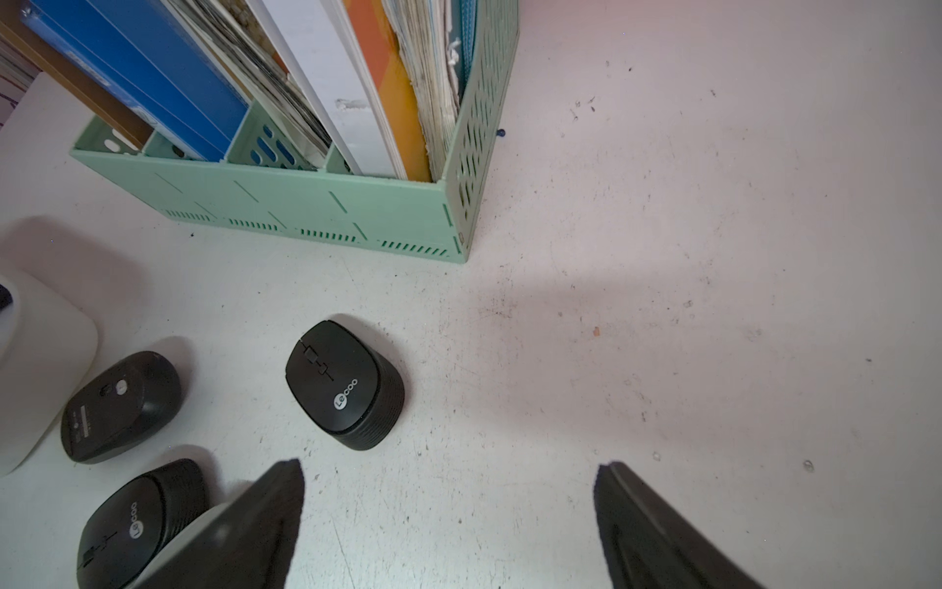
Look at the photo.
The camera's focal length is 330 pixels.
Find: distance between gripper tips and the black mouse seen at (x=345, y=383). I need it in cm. 14.5 centimeters
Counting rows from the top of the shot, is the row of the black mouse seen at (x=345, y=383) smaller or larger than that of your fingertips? smaller
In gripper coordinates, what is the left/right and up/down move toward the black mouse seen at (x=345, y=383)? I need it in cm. left 7.5 centimeters / down 6.0 centimeters
